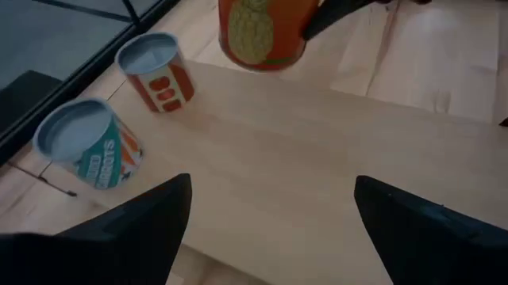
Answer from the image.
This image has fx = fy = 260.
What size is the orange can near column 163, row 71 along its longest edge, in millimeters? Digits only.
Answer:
83
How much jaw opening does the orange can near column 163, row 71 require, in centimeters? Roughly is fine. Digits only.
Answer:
6
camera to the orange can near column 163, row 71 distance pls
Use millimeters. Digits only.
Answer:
247
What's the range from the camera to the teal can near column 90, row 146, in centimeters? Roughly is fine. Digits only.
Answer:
20
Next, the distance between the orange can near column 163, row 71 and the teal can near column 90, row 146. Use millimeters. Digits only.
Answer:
94
